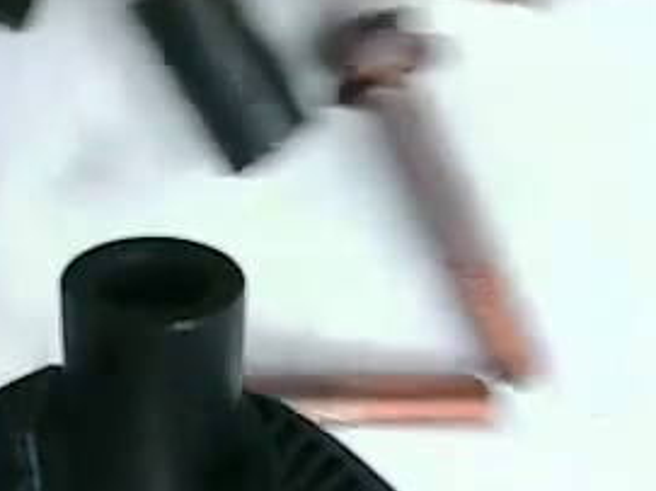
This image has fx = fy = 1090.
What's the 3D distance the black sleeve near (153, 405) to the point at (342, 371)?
0.095 m.

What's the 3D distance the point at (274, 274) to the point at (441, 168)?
0.037 m.

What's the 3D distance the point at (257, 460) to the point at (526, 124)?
0.099 m.

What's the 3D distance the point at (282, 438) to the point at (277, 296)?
0.079 m.

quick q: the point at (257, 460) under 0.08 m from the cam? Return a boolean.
False

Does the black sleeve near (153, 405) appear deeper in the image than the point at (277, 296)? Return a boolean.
False

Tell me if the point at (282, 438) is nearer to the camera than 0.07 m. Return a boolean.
False

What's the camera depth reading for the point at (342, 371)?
0.211 m.

